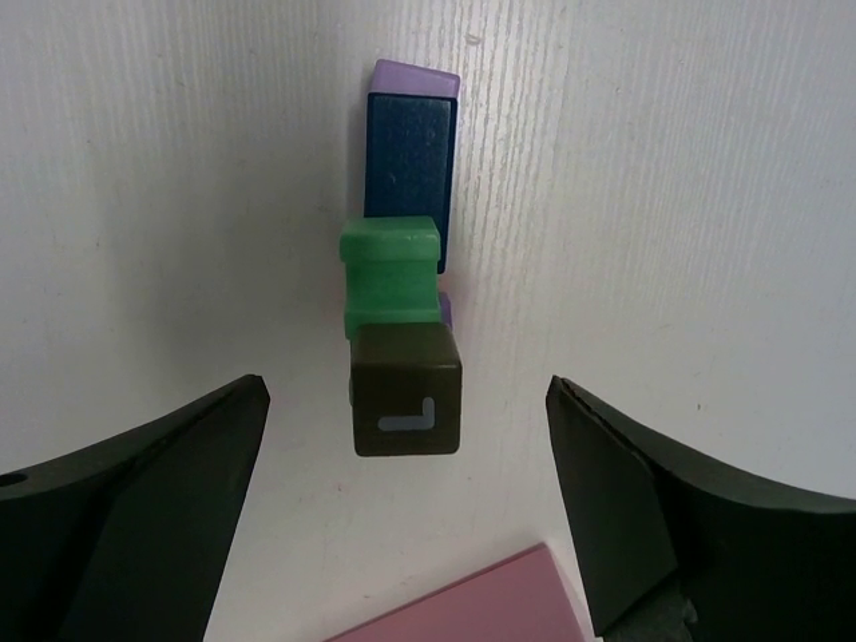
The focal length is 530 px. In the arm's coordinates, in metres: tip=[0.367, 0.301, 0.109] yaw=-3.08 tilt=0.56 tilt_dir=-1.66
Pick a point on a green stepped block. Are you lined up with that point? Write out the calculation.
Green stepped block: at (391, 254)
Going straight down, the gripper lands at: (406, 387)
Gap right in the image ≈ -0.003 m
Gap up in the image ≈ 0.034 m
Image right, in the arm's axes = (cos(yaw), sin(yaw)) = (cos(-3.08), sin(-3.08)) = (-0.998, -0.062)
Image up, in the arm's axes = (-sin(yaw), cos(yaw)) = (0.062, -0.998)
Move = gap right · image right + gap up · image up = -0.003 · (-0.998, -0.062) + 0.034 · (0.062, -0.998) = (0.005, -0.034) m
Goal = tip + move = (0.367, 0.301) + (0.005, -0.034) = (0.372, 0.267) m
Distance to move = √(0.005² + (-0.034)²) = 0.034 m
Lined up (within 0.02 m)? 0.034 ≥ 0.02, so no
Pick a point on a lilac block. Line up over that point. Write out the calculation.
Lilac block: at (393, 76)
Going straight down, the gripper lands at: (406, 387)
Gap right in the image ≈ -0.001 m
Gap up in the image ≈ 0.087 m
Image right, in the arm's axes = (cos(yaw), sin(yaw)) = (cos(-3.08), sin(-3.08)) = (-0.998, -0.062)
Image up, in the arm's axes = (-sin(yaw), cos(yaw)) = (0.062, -0.998)
Move = gap right · image right + gap up · image up = -0.001 · (-0.998, -0.062) + 0.087 · (0.062, -0.998) = (0.006, -0.087) m
Goal = tip + move = (0.367, 0.301) + (0.006, -0.087) = (0.373, 0.214) m
Distance to move = √(0.006² + (-0.087)²) = 0.087 m
Lined up before the move (within 0.02 m)? 0.087 ≥ 0.02, so no
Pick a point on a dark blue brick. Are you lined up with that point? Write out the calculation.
Dark blue brick: at (411, 127)
Going straight down, the gripper lands at: (406, 387)
Gap right in the image ≈ 0.004 m
Gap up in the image ≈ 0.071 m
Image right, in the arm's axes = (cos(yaw), sin(yaw)) = (cos(-3.08), sin(-3.08)) = (-0.998, -0.062)
Image up, in the arm's axes = (-sin(yaw), cos(yaw)) = (0.062, -0.998)
Move = gap right · image right + gap up · image up = 0.004 · (-0.998, -0.062) + 0.071 · (0.062, -0.998) = (0.000, -0.071) m
Goal = tip + move = (0.367, 0.301) + (0.000, -0.071) = (0.367, 0.230) m
Distance to move = √(0.000² + (-0.071)²) = 0.071 m
Lined up (within 0.02 m)? 0.071 ≥ 0.02, so no
